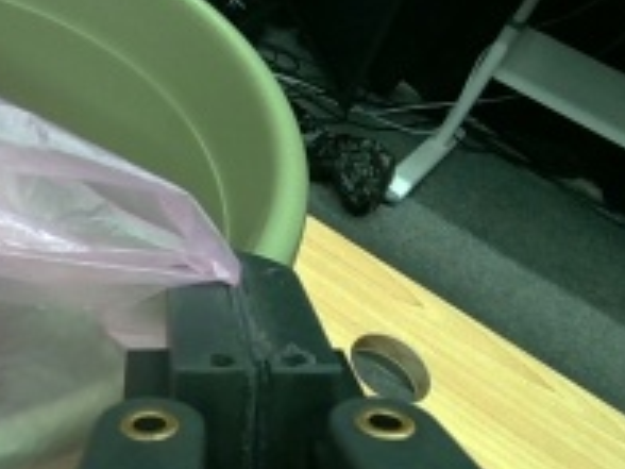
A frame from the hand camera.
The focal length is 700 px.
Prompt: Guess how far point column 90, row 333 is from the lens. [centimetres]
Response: 13.1

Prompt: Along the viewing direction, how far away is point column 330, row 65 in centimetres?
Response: 187.7

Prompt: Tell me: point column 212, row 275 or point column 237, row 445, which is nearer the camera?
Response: point column 237, row 445

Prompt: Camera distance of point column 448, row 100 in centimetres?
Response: 207.5

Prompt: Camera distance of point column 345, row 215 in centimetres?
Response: 165.7

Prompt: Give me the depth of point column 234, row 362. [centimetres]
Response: 8.0

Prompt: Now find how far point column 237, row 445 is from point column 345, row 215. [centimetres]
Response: 158.2

